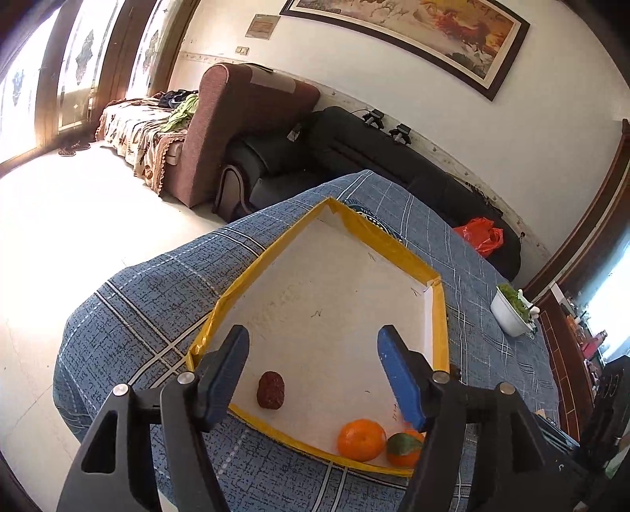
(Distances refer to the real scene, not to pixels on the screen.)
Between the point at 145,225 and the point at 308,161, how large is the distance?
1119 millimetres

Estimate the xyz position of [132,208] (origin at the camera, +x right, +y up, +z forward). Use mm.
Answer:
(-1137, 356, 1173)

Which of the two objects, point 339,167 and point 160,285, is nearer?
point 160,285

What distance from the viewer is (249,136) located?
1224 millimetres

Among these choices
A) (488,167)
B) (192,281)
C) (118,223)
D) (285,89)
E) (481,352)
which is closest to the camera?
(192,281)

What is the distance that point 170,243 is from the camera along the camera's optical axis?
114.6 cm

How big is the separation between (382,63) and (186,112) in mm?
1487

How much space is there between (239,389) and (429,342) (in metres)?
0.244

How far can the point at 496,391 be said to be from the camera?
60 millimetres

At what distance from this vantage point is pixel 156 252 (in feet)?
3.496

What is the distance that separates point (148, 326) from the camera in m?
0.154

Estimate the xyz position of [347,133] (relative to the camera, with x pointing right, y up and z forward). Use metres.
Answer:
(0.228, 0.888, 1.445)

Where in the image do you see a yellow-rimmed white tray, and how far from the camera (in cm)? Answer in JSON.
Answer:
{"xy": [436, 311], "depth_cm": 31.5}

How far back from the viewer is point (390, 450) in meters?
0.155

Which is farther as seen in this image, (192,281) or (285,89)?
(285,89)

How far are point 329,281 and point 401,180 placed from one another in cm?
139.3

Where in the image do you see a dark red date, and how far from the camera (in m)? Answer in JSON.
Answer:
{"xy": [270, 390], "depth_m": 0.159}

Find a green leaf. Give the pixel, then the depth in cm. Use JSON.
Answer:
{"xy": [403, 447], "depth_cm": 15.0}

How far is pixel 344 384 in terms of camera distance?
20.6 cm

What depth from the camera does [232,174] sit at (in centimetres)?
128.8
